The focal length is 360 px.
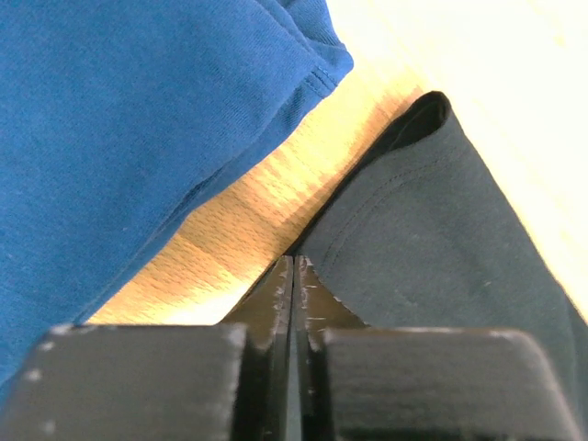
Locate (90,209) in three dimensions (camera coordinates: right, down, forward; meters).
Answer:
(-0.054, -0.003, 0.093)

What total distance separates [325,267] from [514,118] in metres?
0.144

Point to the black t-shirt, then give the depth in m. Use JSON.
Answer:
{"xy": [432, 230], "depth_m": 0.189}

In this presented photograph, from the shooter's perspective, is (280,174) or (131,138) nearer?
(131,138)

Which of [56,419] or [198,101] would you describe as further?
[198,101]

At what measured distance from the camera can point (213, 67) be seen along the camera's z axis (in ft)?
0.340

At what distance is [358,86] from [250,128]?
0.075 m

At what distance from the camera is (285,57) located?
114 millimetres

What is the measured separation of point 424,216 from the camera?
0.609 ft

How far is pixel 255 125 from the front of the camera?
112mm

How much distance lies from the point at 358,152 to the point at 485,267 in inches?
4.29

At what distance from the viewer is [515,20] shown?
0.638 ft

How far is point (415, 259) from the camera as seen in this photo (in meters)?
0.190

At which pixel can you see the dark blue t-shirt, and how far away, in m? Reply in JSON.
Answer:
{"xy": [139, 120], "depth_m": 0.098}

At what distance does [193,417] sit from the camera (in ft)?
0.095

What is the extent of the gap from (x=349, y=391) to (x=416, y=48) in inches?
7.12

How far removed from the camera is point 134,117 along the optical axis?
0.319 feet

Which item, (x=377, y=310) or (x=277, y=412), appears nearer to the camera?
(x=277, y=412)

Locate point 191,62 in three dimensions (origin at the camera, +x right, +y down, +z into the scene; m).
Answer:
(-0.030, -0.045, 0.101)
